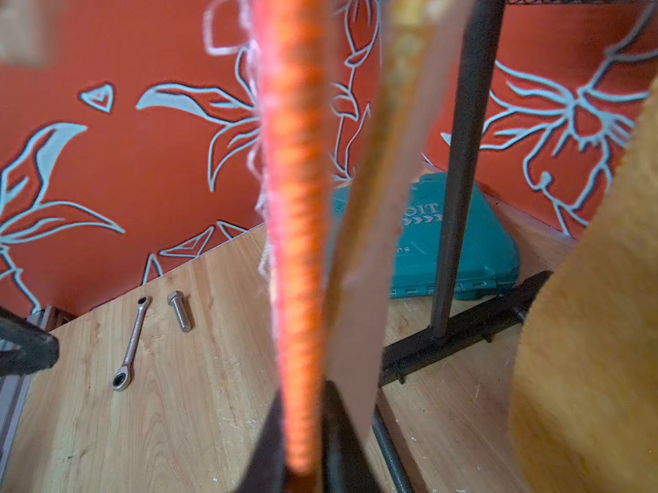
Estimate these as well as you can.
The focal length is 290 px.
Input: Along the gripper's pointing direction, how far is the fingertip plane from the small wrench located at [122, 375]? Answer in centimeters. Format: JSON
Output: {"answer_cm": 19.2}
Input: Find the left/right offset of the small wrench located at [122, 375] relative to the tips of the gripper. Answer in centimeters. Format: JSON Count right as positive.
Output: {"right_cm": -23.6}
